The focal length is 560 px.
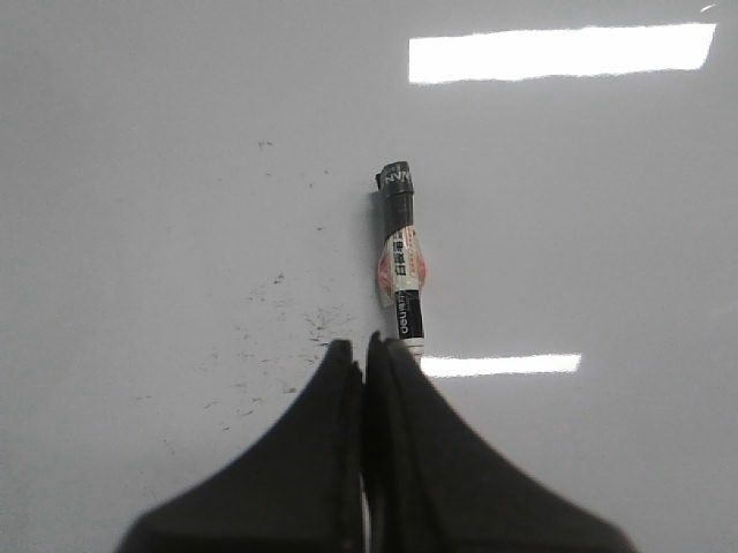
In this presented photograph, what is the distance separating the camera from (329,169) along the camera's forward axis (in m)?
0.371

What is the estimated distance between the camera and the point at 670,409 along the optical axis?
1.101 ft

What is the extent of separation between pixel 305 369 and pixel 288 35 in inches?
8.98

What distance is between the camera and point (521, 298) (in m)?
0.351

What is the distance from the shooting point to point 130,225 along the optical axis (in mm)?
357

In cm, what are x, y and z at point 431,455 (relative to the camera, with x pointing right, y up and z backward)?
(0.8, -2.7, -7.6)

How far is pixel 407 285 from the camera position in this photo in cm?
32.8

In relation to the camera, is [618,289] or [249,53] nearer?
[618,289]

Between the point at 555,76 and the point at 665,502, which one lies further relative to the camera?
the point at 555,76

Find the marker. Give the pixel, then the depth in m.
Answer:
(400, 258), 0.332 m

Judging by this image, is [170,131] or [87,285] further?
[170,131]

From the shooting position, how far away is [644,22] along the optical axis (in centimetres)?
40.1

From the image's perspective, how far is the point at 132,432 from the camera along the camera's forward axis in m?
0.327

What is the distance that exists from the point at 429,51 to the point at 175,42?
174mm

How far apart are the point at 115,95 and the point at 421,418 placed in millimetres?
365

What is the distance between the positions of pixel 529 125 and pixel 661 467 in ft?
0.734

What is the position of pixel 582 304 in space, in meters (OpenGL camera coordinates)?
(0.132, -0.033, -0.351)

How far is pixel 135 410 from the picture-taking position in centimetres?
33.0
